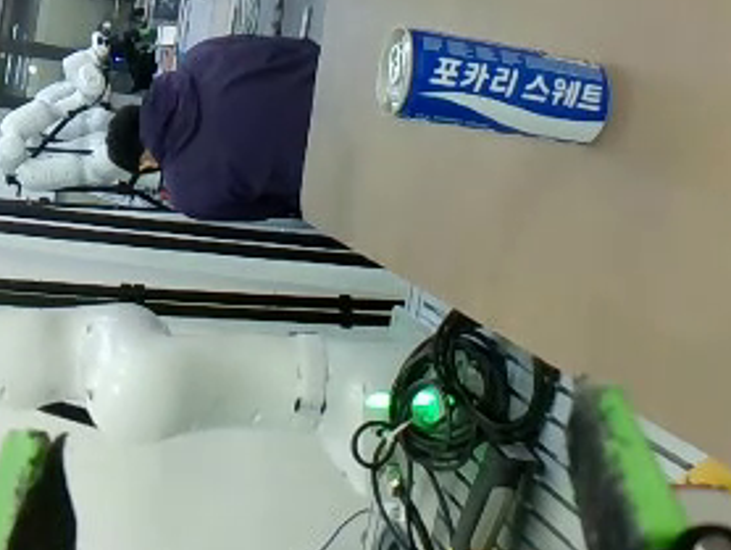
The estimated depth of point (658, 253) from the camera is 49.1 centimetres.
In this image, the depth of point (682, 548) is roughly 10.6 centimetres.
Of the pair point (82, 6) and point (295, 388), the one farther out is point (82, 6).
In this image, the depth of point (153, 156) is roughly 208.4 centimetres.
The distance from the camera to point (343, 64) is 109.8 centimetres.
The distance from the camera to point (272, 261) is 191.1 centimetres.
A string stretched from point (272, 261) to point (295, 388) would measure 91.2 centimetres.
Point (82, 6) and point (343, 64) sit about 408.2 centimetres from each other.
